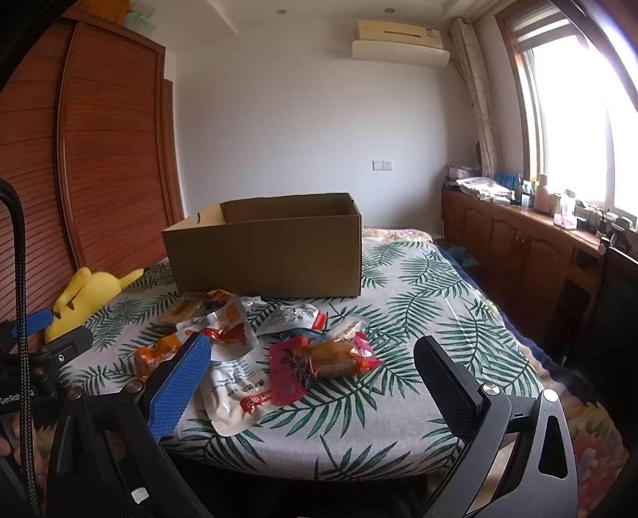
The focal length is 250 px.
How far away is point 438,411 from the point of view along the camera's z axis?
0.539 feet

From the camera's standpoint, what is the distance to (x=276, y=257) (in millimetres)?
335

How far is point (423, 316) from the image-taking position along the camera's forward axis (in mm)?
297

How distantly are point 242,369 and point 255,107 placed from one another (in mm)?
2246

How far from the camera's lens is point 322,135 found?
75.66 inches

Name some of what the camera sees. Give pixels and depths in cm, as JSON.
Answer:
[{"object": "pink pack", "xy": [319, 359], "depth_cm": 20.8}]

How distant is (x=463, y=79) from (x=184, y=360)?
109.48 inches

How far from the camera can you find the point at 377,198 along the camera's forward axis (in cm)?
211.3

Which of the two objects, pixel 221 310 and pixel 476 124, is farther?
pixel 476 124

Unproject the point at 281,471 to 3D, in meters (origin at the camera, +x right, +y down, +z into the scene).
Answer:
(-0.023, 0.159, 0.136)

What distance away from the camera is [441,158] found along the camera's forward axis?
6.228 feet

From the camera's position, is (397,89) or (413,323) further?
(397,89)

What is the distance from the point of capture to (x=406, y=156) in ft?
6.341

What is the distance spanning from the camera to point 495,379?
0.176 metres

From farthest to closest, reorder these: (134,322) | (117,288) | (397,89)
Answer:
(397,89) → (117,288) → (134,322)

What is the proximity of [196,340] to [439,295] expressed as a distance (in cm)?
34.2

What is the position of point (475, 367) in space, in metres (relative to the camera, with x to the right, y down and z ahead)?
(0.170, 0.109, 0.198)

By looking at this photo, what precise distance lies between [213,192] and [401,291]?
7.346ft
